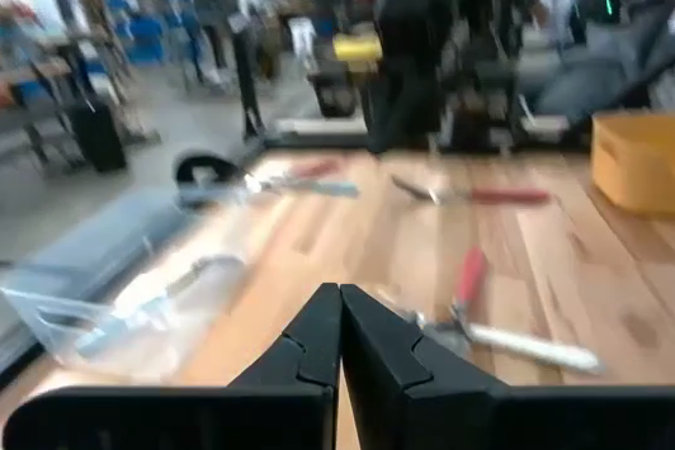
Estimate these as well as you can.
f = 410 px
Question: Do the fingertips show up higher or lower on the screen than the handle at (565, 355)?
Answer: higher

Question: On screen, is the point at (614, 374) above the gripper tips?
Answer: no

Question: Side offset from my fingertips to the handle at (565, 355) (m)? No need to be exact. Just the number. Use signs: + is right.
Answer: 0.18

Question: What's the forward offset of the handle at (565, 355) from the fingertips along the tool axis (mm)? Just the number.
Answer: 149

